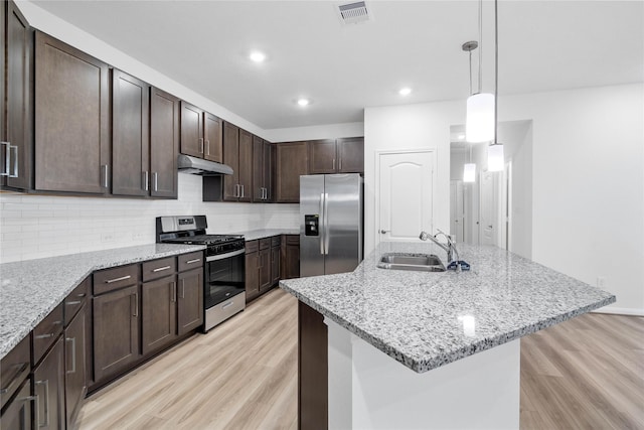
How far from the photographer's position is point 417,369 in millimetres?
725

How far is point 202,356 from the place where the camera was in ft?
8.51

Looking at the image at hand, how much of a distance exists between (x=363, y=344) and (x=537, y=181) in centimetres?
385

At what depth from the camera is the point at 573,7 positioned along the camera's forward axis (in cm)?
220

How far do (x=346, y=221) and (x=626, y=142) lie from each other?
339 centimetres

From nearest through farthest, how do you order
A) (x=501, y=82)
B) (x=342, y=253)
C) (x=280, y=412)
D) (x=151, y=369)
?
(x=280, y=412) < (x=151, y=369) < (x=501, y=82) < (x=342, y=253)

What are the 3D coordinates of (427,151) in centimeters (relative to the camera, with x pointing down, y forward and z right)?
(-85, 411, 140)

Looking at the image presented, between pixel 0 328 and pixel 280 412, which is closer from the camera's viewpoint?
pixel 0 328

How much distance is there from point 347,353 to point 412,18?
2.37 meters

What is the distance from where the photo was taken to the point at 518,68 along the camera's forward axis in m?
3.13

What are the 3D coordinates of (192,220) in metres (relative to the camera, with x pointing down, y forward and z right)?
(0.06, 3.66, -1.54)

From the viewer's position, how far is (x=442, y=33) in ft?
8.22

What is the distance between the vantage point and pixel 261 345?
2799 mm

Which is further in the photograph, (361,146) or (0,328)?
(361,146)

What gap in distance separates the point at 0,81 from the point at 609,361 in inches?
176

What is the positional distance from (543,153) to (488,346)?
12.8 feet

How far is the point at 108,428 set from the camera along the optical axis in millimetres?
1741

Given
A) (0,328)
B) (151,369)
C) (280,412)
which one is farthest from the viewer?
(151,369)

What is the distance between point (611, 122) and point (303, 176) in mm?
3786

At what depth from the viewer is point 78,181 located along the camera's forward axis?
2135 millimetres

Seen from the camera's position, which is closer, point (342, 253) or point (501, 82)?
point (501, 82)

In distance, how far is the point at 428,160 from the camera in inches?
162

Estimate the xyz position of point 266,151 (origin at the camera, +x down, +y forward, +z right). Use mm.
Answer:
(-1024, 4973, -902)
